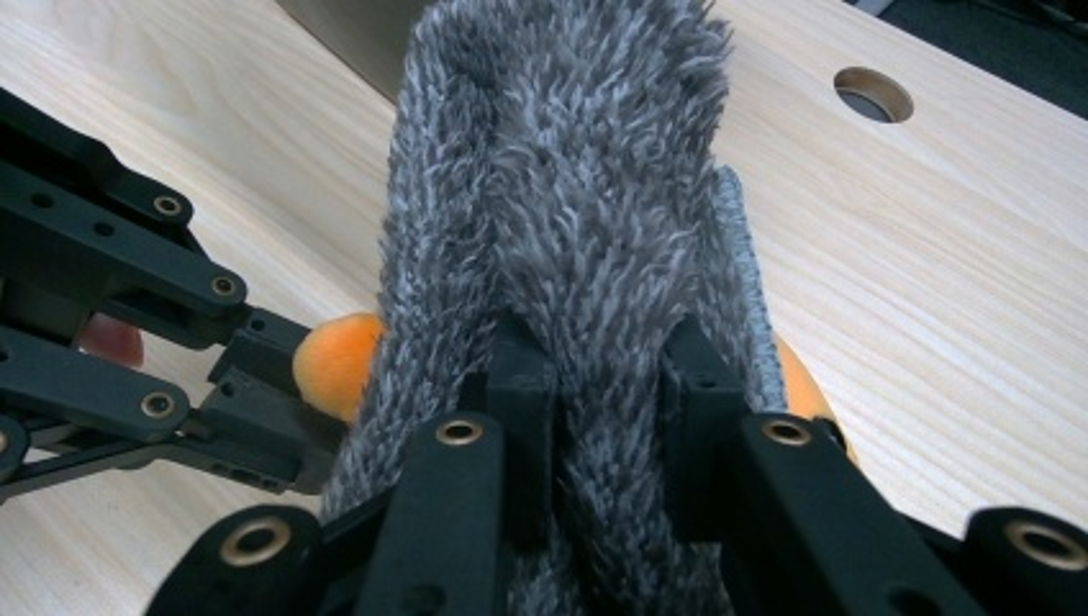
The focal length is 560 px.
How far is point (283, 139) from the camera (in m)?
0.260
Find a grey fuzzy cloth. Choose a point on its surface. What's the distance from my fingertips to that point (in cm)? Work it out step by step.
Where the fingertips would meet: at (587, 340), depth ≈ 11.2 cm
Grey fuzzy cloth: at (565, 222), depth ≈ 8.1 cm
Ahead = object depth - fingertip depth = 8.1 - 11.2 = -3.1 cm
Right of the fingertips ≈ -0.6 cm
Down from the fingertips ≈ -1.9 cm
Distance = √(ahead² + right² + down²) = √((-3.1)² + (-0.6)² + (-1.9)²) = 3.7 cm
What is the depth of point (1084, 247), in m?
0.293
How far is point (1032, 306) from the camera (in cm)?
26.8
